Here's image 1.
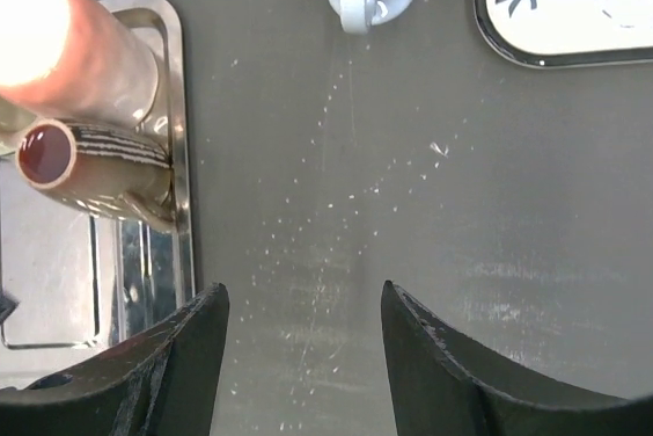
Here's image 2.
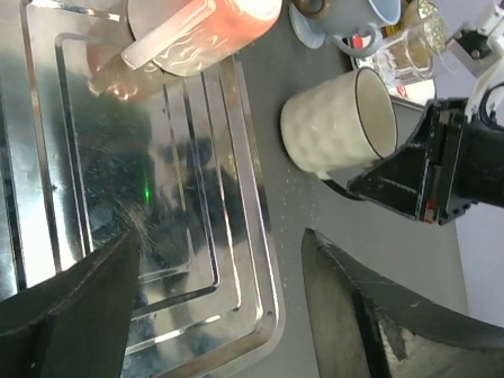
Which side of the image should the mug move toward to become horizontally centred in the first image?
right
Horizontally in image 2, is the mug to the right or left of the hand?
right
